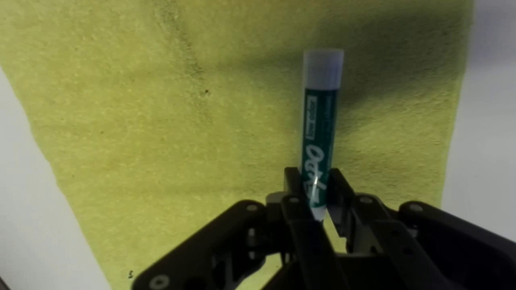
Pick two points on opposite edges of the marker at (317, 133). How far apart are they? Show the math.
Physical size: about 1.6 cm
Endpoints: (302, 133), (334, 135)
Apparent size = sqrt((334 - 302)^2 + (135 - 133)^2) = 32 px
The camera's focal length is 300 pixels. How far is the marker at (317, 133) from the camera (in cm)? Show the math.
Depth = focal length * physical size / apparent size = 300 * 1.6 / 32 = 15.0 cm
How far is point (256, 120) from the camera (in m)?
0.211
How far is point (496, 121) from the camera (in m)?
0.189
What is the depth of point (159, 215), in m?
0.268
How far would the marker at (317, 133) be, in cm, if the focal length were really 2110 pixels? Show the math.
Depth = focal length * physical size / apparent size = 2110 * 1.6 / 32 = 105.5 cm
